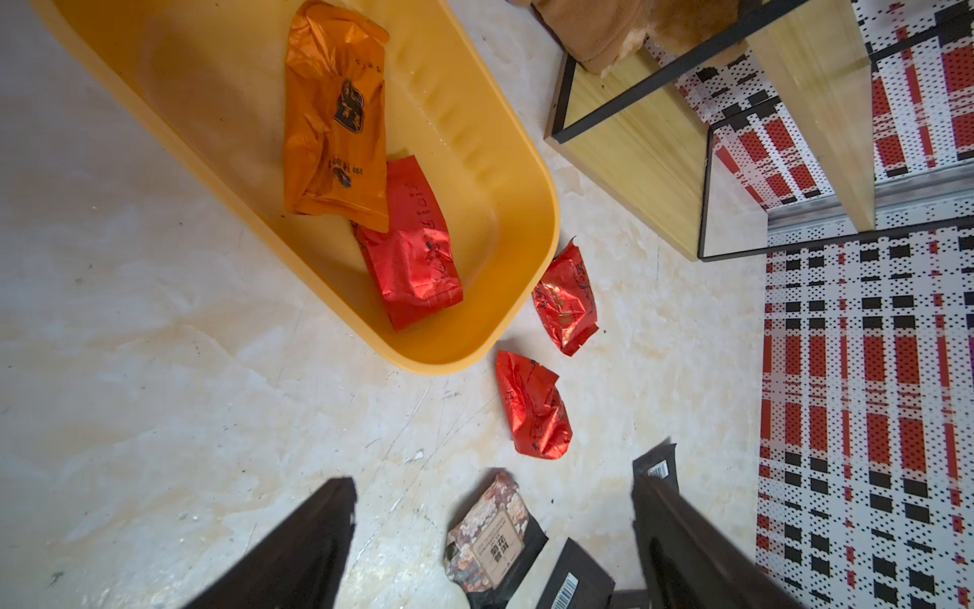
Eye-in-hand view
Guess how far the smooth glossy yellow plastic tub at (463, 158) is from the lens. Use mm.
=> about 267 mm
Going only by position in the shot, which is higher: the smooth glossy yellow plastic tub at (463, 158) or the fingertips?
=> the smooth glossy yellow plastic tub at (463, 158)
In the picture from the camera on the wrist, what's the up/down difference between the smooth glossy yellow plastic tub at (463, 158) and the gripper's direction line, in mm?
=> 60 mm up
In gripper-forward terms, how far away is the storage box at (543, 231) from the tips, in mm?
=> about 180 mm
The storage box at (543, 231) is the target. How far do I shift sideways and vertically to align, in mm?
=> 38 mm to the right and 18 mm up
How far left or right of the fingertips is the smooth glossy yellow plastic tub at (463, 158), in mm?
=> 21 mm to the left
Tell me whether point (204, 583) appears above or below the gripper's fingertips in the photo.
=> below
